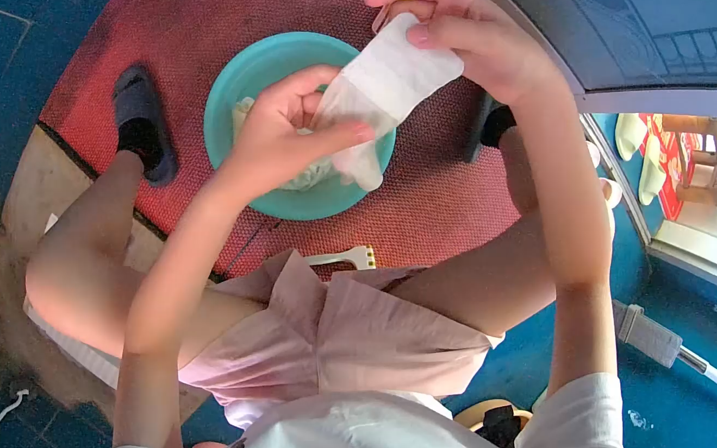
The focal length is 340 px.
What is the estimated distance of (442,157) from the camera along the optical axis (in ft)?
2.307

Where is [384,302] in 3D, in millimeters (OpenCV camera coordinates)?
(36, 102, 429)

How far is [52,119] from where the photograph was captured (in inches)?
20.20

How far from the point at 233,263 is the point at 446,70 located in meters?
0.640

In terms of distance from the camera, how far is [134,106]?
0.572 m

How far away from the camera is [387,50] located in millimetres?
188

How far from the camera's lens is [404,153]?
694 millimetres

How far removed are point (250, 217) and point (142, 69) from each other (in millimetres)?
422

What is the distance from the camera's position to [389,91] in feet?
0.691

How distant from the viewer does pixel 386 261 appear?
2.581ft

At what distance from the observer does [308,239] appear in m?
0.728

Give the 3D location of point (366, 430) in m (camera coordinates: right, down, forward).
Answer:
(0.010, 0.146, 0.205)

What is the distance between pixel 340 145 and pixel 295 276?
0.309m

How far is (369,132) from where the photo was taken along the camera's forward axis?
21.6 centimetres

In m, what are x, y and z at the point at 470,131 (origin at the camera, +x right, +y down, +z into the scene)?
(0.250, -0.200, 0.685)
